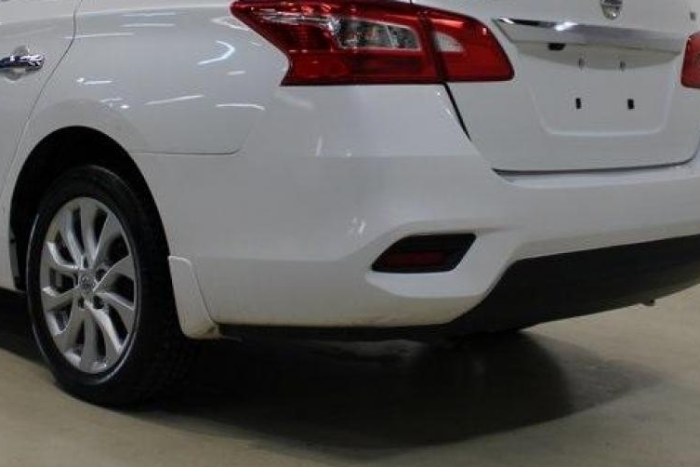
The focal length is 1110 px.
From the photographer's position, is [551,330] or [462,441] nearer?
[462,441]

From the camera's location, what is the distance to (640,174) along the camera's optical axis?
2612 mm

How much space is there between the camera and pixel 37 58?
2794mm

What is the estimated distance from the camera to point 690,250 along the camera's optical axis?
8.91 ft

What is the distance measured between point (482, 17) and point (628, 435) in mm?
1133

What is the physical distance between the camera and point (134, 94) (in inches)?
99.1

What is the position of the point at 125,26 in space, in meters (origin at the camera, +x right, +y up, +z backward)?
(-0.53, 0.49, -2.59)

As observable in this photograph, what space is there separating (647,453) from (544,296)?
22.2 inches

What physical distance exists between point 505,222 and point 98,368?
3.63 ft

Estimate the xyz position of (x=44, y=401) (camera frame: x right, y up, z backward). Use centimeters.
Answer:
(-78, -42, -282)

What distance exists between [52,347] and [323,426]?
0.73 meters

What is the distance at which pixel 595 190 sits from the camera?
245cm

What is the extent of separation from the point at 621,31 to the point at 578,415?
100 centimetres

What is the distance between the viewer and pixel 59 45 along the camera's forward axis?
2.75 metres

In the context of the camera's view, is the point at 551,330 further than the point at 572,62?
Yes

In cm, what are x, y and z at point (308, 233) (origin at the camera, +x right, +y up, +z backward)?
(-9, 0, -225)

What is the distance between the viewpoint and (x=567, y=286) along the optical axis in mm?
2414

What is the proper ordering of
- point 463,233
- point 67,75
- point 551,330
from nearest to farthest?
point 463,233 → point 67,75 → point 551,330

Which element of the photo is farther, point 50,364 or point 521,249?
point 50,364

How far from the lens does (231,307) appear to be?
2.40m

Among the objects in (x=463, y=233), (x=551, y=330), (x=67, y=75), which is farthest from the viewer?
(x=551, y=330)

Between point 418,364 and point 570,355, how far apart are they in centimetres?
51

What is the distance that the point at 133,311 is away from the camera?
2.62 m
